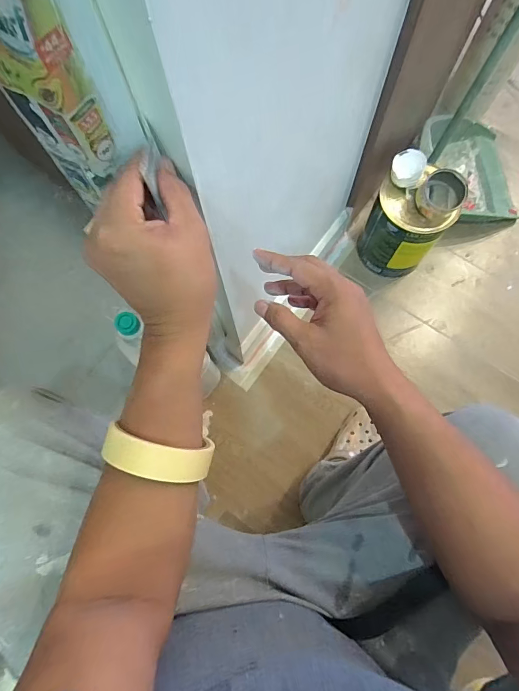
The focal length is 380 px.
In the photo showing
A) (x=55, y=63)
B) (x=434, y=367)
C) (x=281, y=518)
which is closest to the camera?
(x=55, y=63)

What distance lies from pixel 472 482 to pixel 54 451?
0.391 metres

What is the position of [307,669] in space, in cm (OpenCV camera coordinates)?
(3.5, 23.7, 27.4)

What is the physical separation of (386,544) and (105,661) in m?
0.274

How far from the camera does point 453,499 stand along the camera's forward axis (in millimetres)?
298

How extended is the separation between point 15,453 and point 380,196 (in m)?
0.750

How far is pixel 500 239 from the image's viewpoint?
37.46 inches

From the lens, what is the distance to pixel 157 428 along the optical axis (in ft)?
0.952

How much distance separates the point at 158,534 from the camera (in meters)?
0.283

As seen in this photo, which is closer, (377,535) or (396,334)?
(377,535)

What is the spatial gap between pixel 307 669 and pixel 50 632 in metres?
0.181

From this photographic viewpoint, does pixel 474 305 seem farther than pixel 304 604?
Yes

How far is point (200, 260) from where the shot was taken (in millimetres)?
279

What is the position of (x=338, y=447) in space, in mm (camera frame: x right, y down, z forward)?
(161, 209, 769)

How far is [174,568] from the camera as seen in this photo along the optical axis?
292 millimetres

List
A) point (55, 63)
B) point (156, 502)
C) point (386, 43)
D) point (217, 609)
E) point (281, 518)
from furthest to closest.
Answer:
point (281, 518) → point (386, 43) → point (217, 609) → point (156, 502) → point (55, 63)

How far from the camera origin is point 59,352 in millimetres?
861

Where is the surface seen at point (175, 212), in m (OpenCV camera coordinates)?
(-0.063, -0.100, 0.282)

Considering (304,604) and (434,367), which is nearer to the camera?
(304,604)

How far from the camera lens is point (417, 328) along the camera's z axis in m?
0.906

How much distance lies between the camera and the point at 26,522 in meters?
0.360

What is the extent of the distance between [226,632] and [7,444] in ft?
0.889

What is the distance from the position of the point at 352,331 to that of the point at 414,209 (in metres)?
0.568
